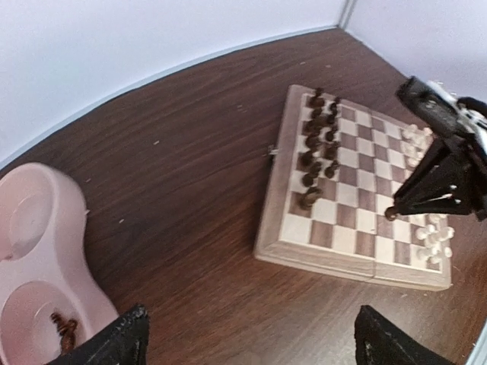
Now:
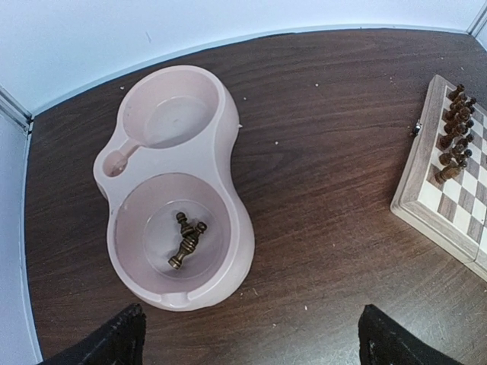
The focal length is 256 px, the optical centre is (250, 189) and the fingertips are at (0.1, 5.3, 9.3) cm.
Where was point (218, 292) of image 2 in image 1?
out of view
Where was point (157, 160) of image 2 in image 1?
[15, 272]
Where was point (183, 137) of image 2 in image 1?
[35, 240]
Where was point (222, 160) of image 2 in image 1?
[69, 257]
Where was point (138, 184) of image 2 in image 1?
[5, 301]
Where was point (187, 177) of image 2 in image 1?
[40, 283]
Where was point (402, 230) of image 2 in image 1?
[275, 273]
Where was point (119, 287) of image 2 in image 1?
out of view
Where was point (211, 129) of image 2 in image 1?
[50, 231]
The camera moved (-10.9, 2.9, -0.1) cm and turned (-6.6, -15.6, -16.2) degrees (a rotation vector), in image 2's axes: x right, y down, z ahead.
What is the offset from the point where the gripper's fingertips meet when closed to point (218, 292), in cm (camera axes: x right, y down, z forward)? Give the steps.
Match in image 1: out of view, so can't triangulate
Depth by eye ≈ 22.5 cm
Right of the camera ≈ -2.9 cm
Down from the camera ≈ 9.6 cm
Offset = (right, down, depth) - fingertips = (-2.9, 9.6, 22.5) - (0.1, 5.3, 9.3) = (-3.0, 4.3, 13.2) cm
Between the fingers? no
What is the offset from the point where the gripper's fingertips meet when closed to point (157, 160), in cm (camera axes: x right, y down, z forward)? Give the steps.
Match in image 1: (15, 272)
Lens distortion: too large to triangulate
Depth by eye ≈ 25.8 cm
Right of the camera ≈ -9.8 cm
Down from the camera ≈ -3.2 cm
Offset = (right, down, depth) - fingertips = (-9.8, -3.2, 25.8) - (0.1, 5.3, 9.3) = (-9.9, -8.5, 16.5) cm
Between the fingers? no
